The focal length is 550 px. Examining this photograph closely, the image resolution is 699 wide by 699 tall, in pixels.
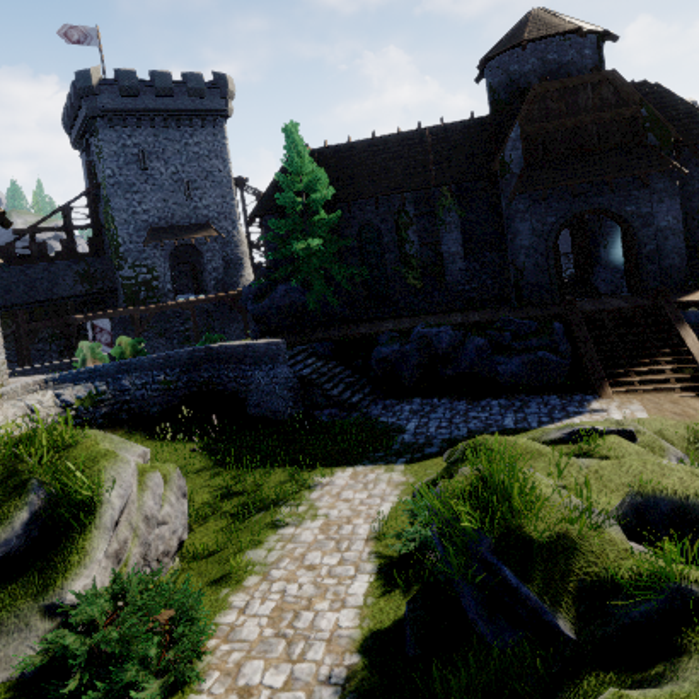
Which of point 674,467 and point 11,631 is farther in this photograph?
point 674,467

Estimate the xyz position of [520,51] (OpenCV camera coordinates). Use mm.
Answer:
(8006, -13985, 24436)

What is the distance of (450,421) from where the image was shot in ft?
55.4

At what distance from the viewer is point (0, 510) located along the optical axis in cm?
810

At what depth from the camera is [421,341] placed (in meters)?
20.5

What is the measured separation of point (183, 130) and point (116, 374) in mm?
27262

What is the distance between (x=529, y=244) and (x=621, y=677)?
63.4ft

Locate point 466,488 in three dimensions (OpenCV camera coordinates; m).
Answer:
(1.49, 1.74, 7.54)

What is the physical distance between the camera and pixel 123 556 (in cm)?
860

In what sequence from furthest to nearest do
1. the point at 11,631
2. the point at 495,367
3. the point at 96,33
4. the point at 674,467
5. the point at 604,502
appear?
the point at 96,33
the point at 495,367
the point at 674,467
the point at 604,502
the point at 11,631

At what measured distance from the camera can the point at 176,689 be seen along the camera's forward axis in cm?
697

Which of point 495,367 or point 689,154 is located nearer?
point 495,367

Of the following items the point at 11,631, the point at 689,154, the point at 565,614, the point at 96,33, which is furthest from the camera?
the point at 96,33

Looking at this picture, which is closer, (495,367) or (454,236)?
(495,367)

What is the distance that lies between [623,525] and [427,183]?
20.1m

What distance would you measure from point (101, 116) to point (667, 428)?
126 feet

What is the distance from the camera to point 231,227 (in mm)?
42327

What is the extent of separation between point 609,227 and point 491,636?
27.9 meters

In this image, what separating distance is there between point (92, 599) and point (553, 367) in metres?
15.6

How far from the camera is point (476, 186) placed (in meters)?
25.6

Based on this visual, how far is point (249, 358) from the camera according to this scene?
19.9 meters

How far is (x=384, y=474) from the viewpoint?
13.6 metres

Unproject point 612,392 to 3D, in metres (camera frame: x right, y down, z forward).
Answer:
(8.03, 1.18, 17.74)
